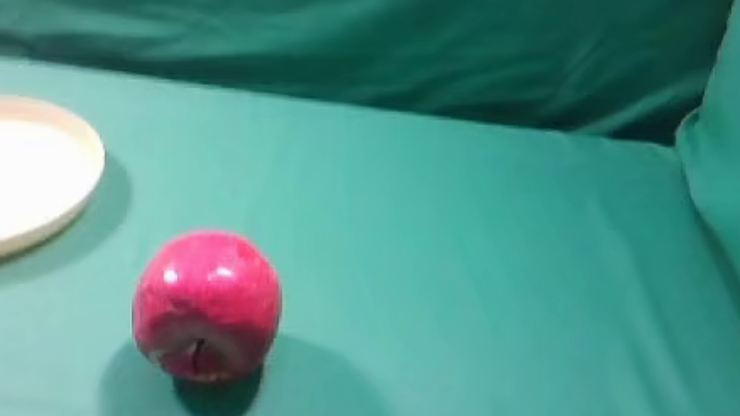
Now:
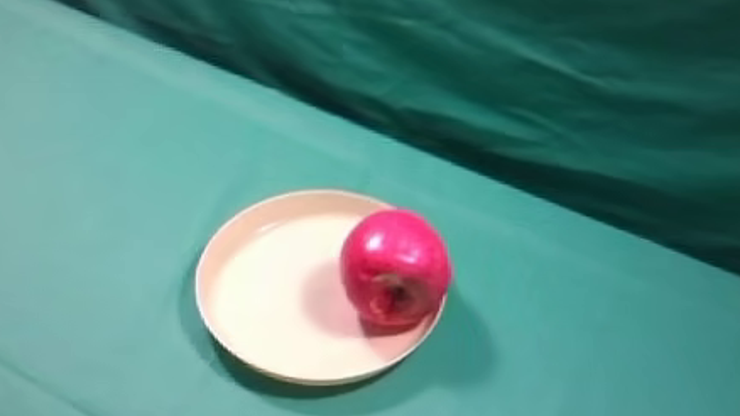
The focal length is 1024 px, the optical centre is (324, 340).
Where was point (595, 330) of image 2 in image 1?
[268, 175]
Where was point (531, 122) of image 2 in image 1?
[162, 9]
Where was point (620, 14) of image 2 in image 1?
out of view
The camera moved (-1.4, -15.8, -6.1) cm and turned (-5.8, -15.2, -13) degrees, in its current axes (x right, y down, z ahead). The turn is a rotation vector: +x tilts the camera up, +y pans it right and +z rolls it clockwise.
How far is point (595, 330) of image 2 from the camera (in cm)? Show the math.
In image 1: (268, 175)
Lens distortion: small
With the camera's turn undone = (268, 175) rotated by (5.8, 15.2, 13) degrees = (596, 84)
Shift in y = 84 − 330 = -246 px
Pixels from centre = 84 − 340 = -256 px
Depth = (focal length × move down − pixels from centre × move ahead) / shift = (1024 × (-15.8) − (-256) × (-6.1)) / (-246) = (-16179.2 − 1561.6) / (-246) = -17740.8 / (-246) = 72.1 cm
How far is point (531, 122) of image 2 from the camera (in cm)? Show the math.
In image 1: (162, 9)
Lens distortion: small
With the camera's turn undone = (162, 9) rotated by (5.8, 15.2, 13) degrees = (527, -109)
Shift in y = -109 − 122 = -231 px
Pixels from centre = -109 − 340 = -449 px
Depth = (focal length × move down − pixels from centre × move ahead) / shift = (1024 × (-15.8) − (-449) × (-6.1)) / (-231) = (-16179.2 − 2738.9) / (-231) = -18918.1 / (-231) = 81.9 cm
